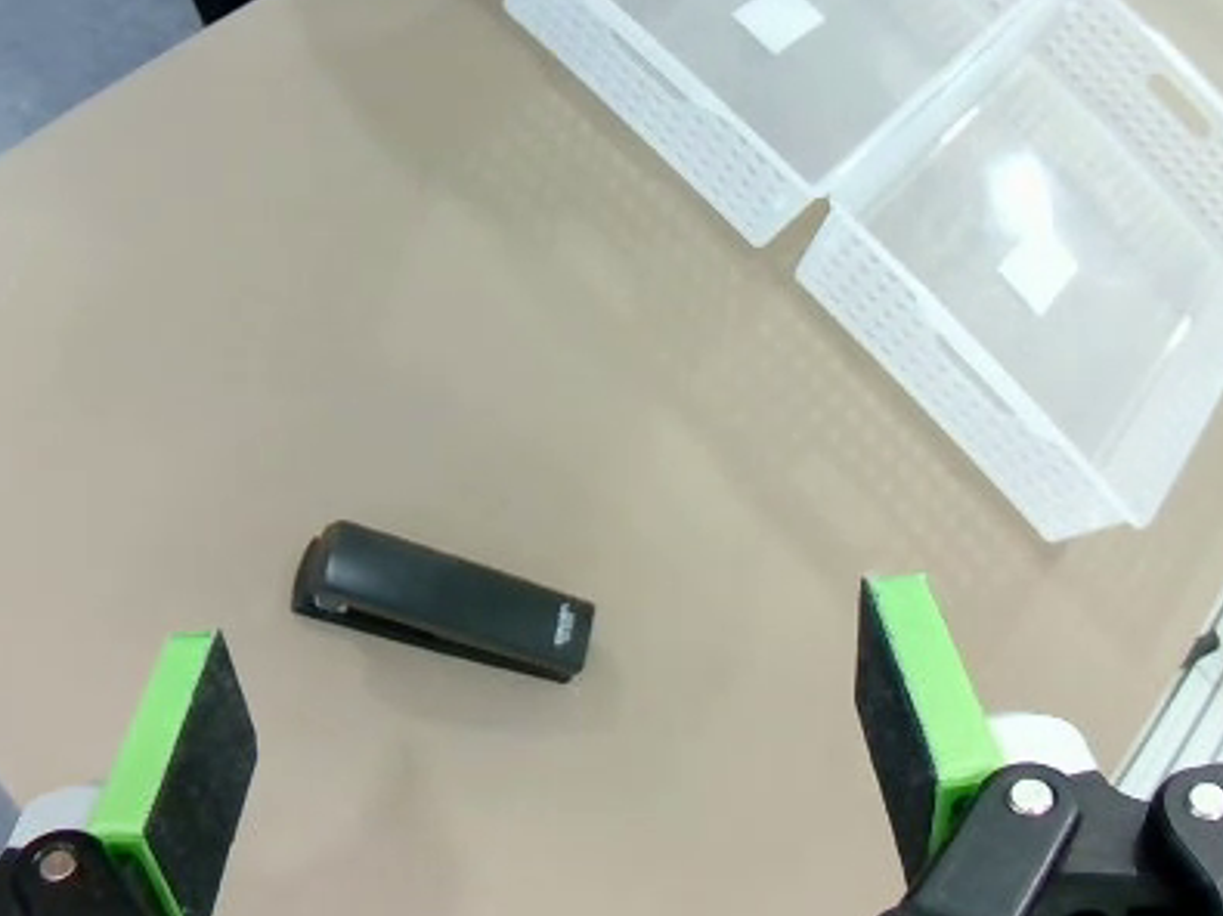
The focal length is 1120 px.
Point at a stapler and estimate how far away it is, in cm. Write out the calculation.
Position in the image: (444, 604)
Edge pixels: (302, 562), (589, 642)
Apparent span = √((589 − 302)² + (642 − 562)²) = 298 px
Physical span ≈ 11.7 cm
Distance from the camera = focal length × physical span ÷ apparent span = 1120 × 11.7 ÷ 298 = 44.0 cm
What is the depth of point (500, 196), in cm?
54.9
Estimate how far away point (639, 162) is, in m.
0.57
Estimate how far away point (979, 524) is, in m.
0.51
